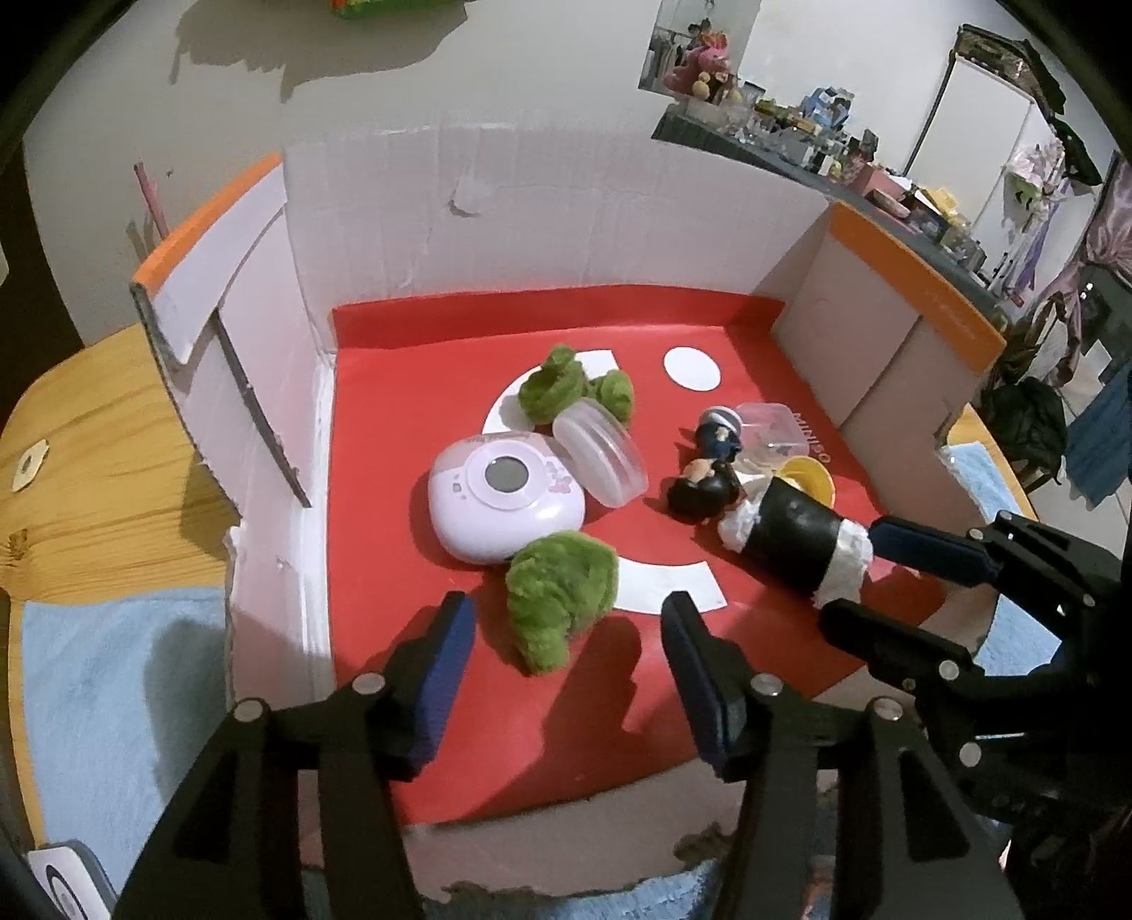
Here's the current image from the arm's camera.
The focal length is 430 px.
the green fuzzy toy seen at (559, 595) span across: 31 mm
farther item, the green fuzzy toy seen at (559, 595) vs the cardboard box seen at (552, 213): The cardboard box
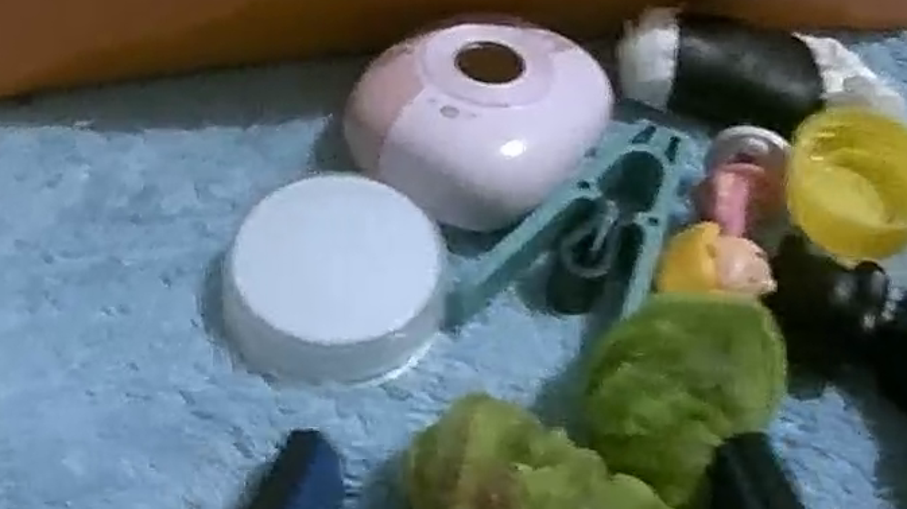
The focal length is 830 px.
the lilac round case seen at (479, 123) span across: 43 mm
farther item, the black roll seen at (741, 69) vs the white lid seen at (337, 291): The black roll
